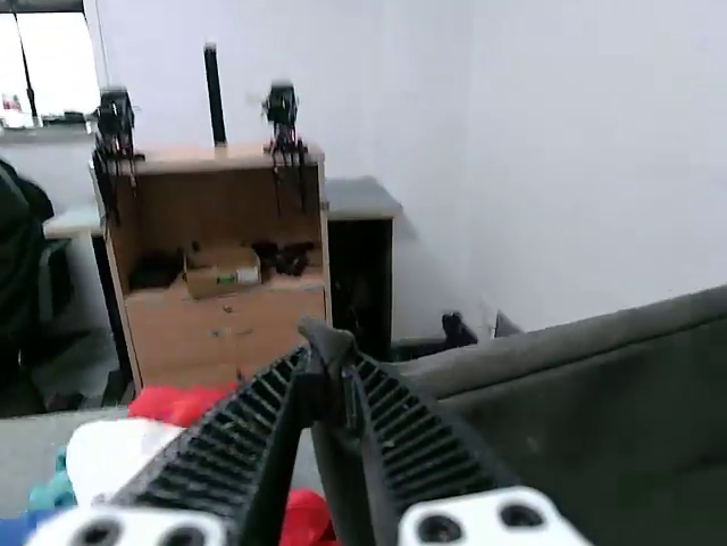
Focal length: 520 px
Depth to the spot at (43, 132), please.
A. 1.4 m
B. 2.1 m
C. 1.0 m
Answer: B
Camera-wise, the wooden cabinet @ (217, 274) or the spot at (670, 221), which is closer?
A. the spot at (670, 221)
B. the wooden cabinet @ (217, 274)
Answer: A
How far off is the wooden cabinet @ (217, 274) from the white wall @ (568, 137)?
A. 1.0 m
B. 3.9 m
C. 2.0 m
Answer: A
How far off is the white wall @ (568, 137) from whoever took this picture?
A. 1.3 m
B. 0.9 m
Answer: A
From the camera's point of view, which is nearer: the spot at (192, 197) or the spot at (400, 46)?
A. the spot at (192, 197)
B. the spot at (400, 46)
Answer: A
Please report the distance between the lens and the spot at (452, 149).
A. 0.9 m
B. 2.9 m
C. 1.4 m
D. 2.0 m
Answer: D
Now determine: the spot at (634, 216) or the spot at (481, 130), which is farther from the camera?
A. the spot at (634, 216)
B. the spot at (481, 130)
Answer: B
